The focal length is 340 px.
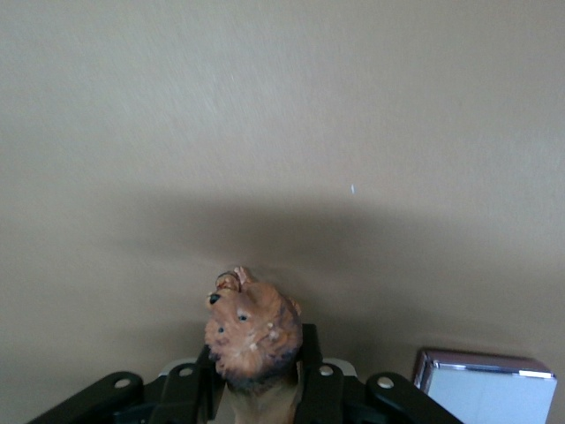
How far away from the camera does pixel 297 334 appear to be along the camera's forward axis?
0.412 feet

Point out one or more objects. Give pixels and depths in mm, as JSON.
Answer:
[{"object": "lion statue", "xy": [252, 329], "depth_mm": 115}]

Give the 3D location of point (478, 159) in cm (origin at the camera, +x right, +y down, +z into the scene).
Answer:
(10.3, -3.0, 18.1)

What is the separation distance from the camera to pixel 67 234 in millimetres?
175

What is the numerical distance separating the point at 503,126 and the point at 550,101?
27mm

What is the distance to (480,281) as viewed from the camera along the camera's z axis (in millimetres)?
193

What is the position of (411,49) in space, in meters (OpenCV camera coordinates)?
(0.063, -0.083, 0.170)

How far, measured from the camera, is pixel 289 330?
12.2cm

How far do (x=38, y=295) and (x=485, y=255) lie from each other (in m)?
0.24

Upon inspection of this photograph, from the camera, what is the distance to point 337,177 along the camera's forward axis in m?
0.18

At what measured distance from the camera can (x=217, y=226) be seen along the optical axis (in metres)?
0.18

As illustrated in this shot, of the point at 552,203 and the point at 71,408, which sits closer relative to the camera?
the point at 71,408

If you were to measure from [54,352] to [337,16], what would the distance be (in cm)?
23.0

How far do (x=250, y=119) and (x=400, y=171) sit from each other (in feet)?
0.27

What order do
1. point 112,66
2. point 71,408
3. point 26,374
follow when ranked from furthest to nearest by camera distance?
point 26,374
point 112,66
point 71,408

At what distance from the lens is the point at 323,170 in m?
0.18

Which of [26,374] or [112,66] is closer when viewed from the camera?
[112,66]

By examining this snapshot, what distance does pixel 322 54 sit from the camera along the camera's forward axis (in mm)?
168
